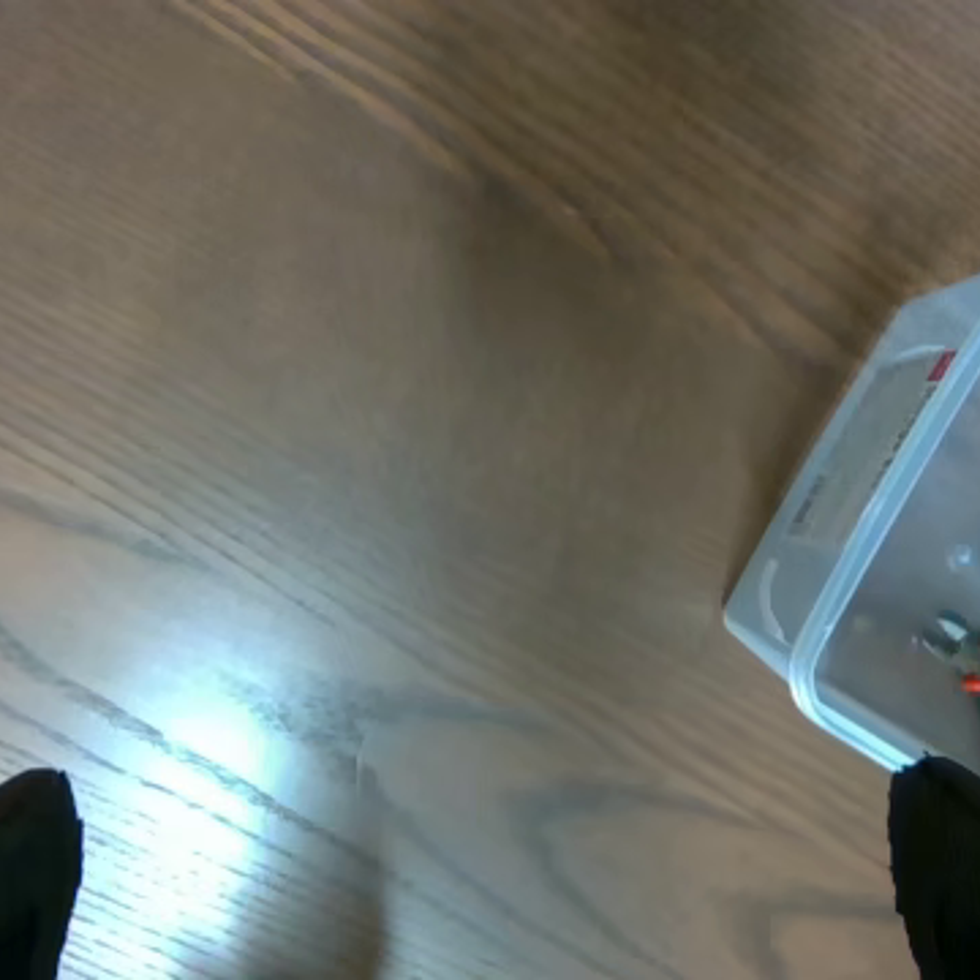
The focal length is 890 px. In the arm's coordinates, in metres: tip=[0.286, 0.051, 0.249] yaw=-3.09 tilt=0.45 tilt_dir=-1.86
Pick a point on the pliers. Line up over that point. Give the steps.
Pliers: at (973, 649)
Where the gripper would land: (409, 554)
Gap right in the picture ≈ 0.245 m
Gap up in the picture ≈ -0.044 m
Picture right, in the arm's axes = (cos(yaw), sin(yaw)) = (cos(-3.09), sin(-3.09)) = (-0.999, -0.052)
Picture up, in the arm's axes = (-sin(yaw), cos(yaw)) = (0.052, -0.999)
Move = gap right * picture right + gap up * picture up = 0.245 * (-0.999, -0.052) + (-0.044) * (0.052, -0.999) = (-0.247, 0.031) m
Goal = tip + move = (0.286, 0.051) + (-0.247, 0.031) = (0.039, 0.082) m
Distance to move = sqrt((-0.247)^2 + 0.031^2) = 0.249 m
Lined up already (within 0.02 m)? 0.249 >= 0.02, so no
